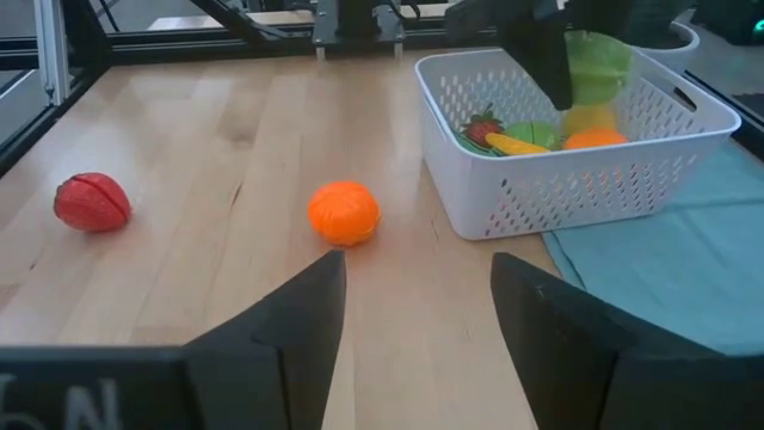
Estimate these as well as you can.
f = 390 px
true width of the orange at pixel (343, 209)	5 cm
